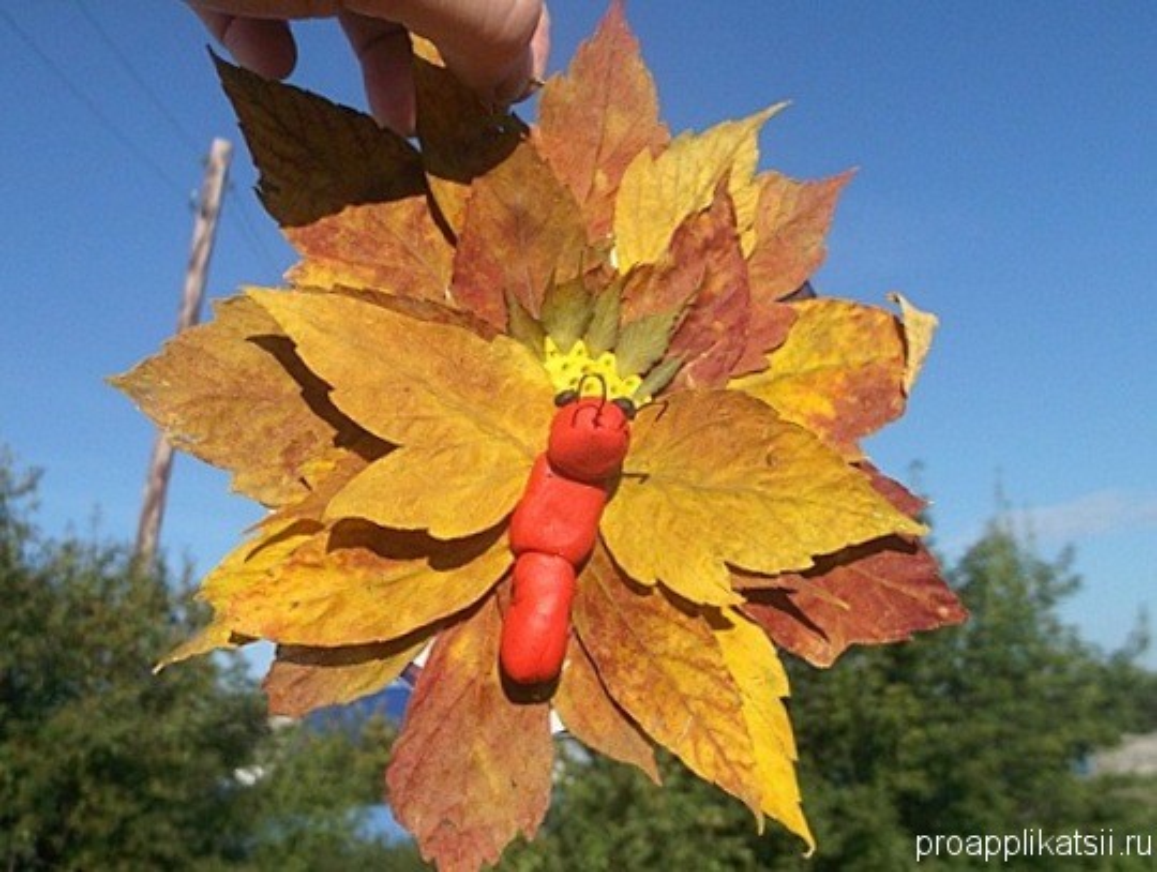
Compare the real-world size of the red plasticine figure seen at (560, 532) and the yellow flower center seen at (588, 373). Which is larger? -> The red plasticine figure
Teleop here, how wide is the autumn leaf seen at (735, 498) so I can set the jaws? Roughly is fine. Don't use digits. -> Six centimetres
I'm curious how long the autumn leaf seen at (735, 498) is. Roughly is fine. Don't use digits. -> Nine centimetres
